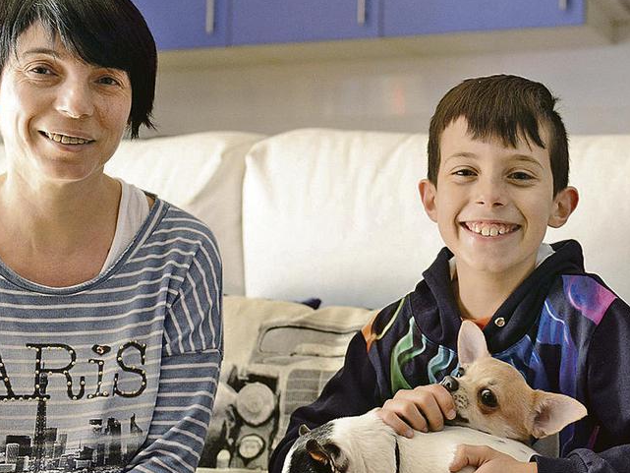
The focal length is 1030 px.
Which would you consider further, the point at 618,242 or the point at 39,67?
the point at 618,242

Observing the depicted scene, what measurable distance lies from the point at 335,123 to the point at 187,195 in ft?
4.40

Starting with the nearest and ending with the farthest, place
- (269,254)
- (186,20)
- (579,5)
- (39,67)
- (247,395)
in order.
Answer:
(39,67), (247,395), (269,254), (579,5), (186,20)

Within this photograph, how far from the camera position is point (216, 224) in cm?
195

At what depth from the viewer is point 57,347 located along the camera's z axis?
1207mm

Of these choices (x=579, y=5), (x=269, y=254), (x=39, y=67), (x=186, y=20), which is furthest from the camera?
(x=186, y=20)

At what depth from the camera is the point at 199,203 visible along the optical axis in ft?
6.42

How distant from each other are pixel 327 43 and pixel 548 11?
0.66 meters

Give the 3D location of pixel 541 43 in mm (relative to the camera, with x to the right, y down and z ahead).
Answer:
(636, -542, 2896)

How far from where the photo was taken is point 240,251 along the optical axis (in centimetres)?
195

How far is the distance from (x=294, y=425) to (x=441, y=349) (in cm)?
21

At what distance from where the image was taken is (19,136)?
1185 millimetres

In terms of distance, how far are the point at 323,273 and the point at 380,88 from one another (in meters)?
1.47

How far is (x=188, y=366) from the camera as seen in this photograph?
4.15 feet

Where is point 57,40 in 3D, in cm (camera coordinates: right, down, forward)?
(-29, -22, 116)

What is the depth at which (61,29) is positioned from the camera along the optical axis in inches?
45.5

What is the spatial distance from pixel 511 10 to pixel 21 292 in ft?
6.03

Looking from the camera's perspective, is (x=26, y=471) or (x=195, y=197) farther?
(x=195, y=197)

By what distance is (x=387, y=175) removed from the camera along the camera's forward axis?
181 cm

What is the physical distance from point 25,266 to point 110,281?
4.0 inches

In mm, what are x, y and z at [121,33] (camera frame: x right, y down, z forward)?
(-222, -232, 1180)

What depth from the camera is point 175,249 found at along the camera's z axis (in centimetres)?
128

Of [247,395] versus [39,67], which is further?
[247,395]
